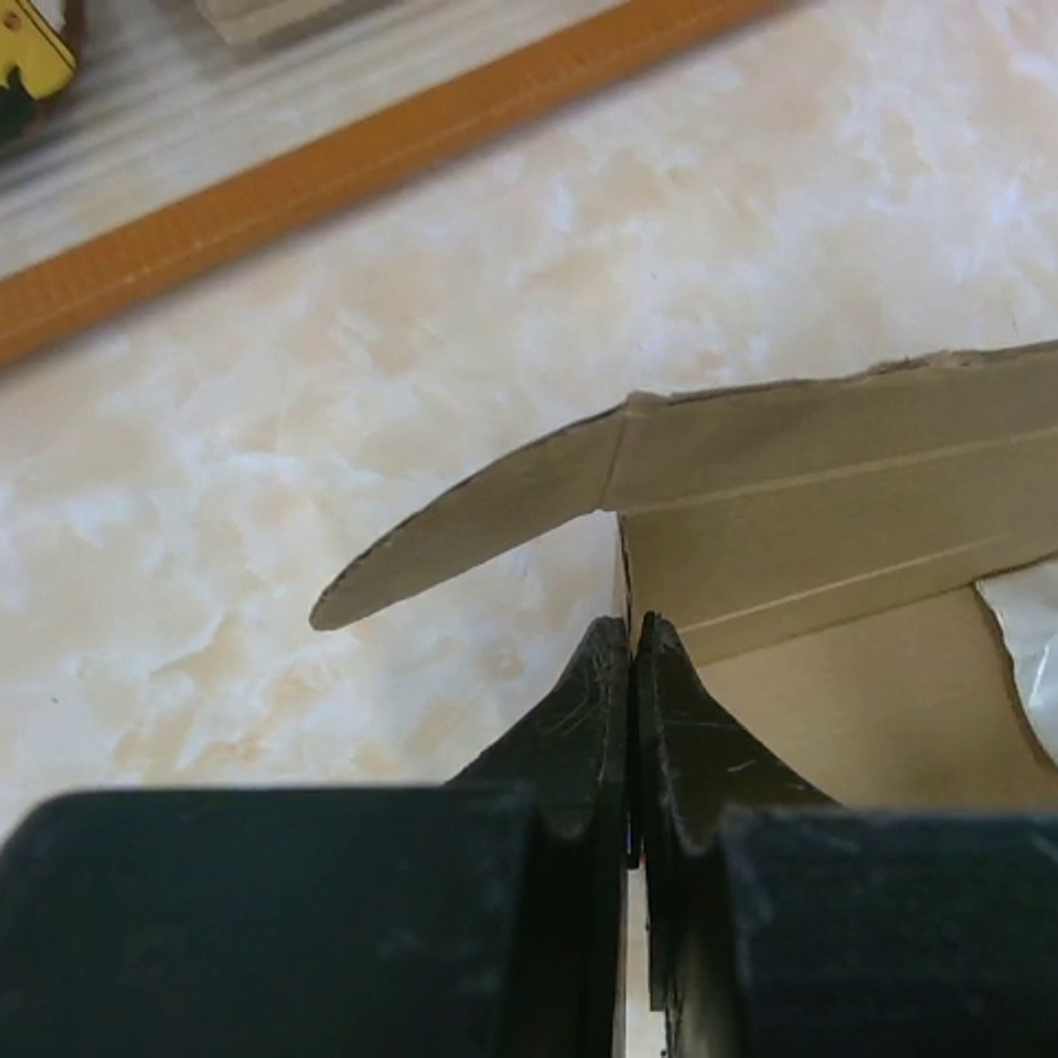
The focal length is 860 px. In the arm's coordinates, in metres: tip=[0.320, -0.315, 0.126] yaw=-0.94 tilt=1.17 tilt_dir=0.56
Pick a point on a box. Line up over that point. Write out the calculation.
Box: pixel (814, 527)
Where the gripper would land: (589, 703)
Error right in the picture ≈ 0.035 m
Error up in the picture ≈ 0.024 m
Picture right, in the arm's axes = (cos(yaw), sin(yaw)) = (cos(-0.94), sin(-0.94)) = (0.590, -0.808)
Picture up, in the arm's axes = (-sin(yaw), cos(yaw)) = (0.808, 0.590)
Move = error right · picture right + error up · picture up = 0.035 · (0.590, -0.808) + 0.024 · (0.808, 0.590) = (0.040, -0.014) m
Target = tip + move = (0.320, -0.315) + (0.040, -0.014) = (0.360, -0.329) m
Distance to move = √(0.040² + (-0.014)²) = 0.042 m
Already lined up (within 0.02 m)? 0.042 ≥ 0.02, so no
